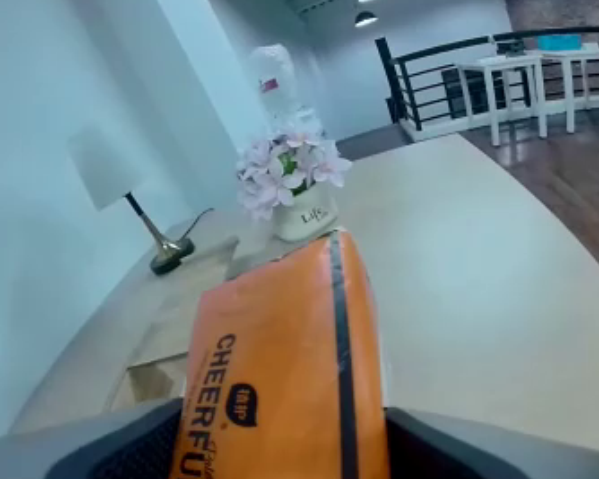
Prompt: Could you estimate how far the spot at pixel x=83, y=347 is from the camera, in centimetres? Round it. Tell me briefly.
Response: The depth is 50 cm.

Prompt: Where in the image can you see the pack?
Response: x=278, y=470

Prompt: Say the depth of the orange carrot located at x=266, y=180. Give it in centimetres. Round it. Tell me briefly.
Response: I'd need a view that shows the orange carrot, and this one doesn't.

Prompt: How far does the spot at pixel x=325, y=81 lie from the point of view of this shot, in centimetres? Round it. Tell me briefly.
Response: I'd say 485 cm.

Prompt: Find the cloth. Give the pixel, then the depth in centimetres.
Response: This photo doesn't show any cloth.

